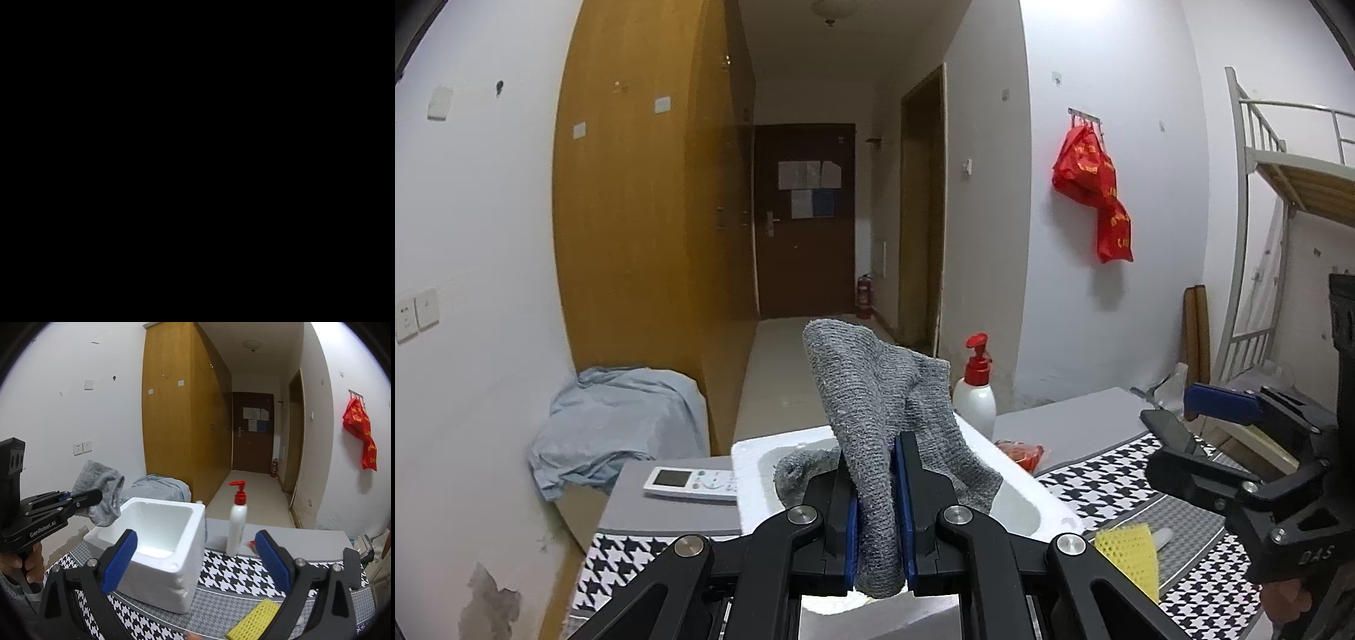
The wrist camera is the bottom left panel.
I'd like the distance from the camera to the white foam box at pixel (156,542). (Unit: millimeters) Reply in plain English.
The white foam box at pixel (156,542) has a depth from the camera of 349 mm.
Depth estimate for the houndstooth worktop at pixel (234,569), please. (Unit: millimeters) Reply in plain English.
From the lens, the houndstooth worktop at pixel (234,569) is about 318 mm away.
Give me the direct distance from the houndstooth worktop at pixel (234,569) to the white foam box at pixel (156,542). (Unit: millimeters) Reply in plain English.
Measured in 3D, the distance from the houndstooth worktop at pixel (234,569) to the white foam box at pixel (156,542) is 205 mm.
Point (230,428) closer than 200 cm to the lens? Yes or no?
No.
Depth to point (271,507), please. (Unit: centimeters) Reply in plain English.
From the viewpoint of this photo, point (271,507) is 200.4 cm away.
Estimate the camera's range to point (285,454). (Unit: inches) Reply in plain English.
Measured from the camera, point (285,454) is 100.9 in away.
